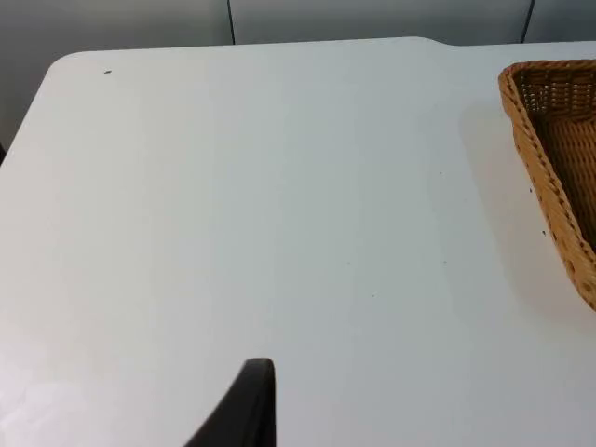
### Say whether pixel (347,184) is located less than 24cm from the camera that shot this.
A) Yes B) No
B

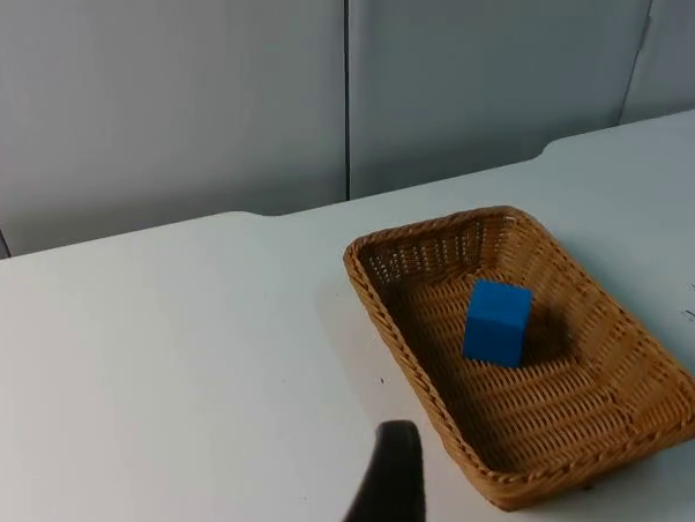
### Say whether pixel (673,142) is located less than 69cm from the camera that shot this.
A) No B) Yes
A

